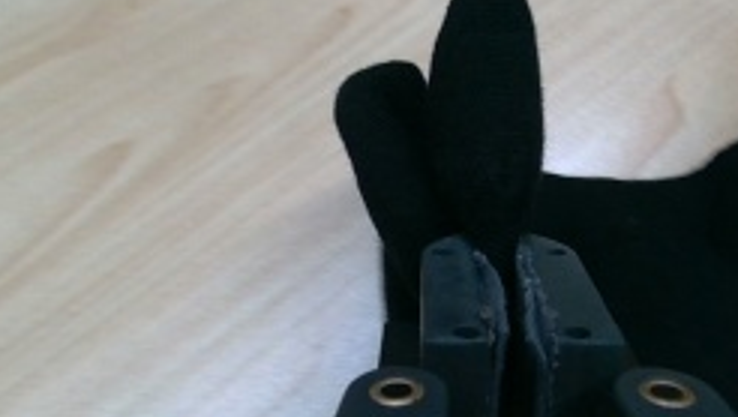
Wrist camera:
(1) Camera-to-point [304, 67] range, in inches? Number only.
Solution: 8.4
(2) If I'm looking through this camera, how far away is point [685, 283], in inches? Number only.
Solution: 6.0
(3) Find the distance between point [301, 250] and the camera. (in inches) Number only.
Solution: 6.8
